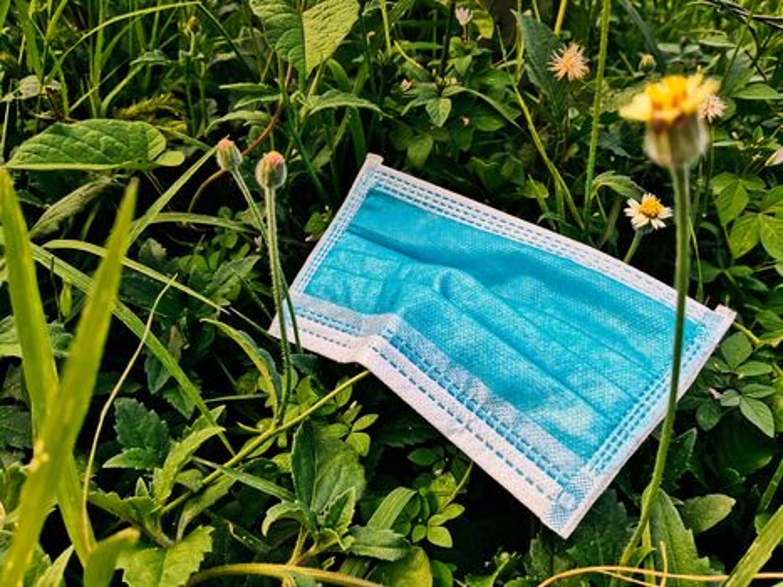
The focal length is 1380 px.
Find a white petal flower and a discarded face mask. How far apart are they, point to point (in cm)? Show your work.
White petal flower: pixel (648, 212), depth ~ 63.0 cm
Discarded face mask: pixel (500, 334), depth ~ 60.4 cm
Gap across the image ~ 8.9 cm
Depth gap = 63.0 - 60.4 = 2.6 cm
Total distance = sqrt(gap across the image**2 + depth gap**2) = sqrt(8.9**2 + 2.6**2) = 9.3 cm
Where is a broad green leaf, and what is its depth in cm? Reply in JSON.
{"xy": [91, 146], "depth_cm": 64.4}
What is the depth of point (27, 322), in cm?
45.4
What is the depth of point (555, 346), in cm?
59.7
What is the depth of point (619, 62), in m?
0.808
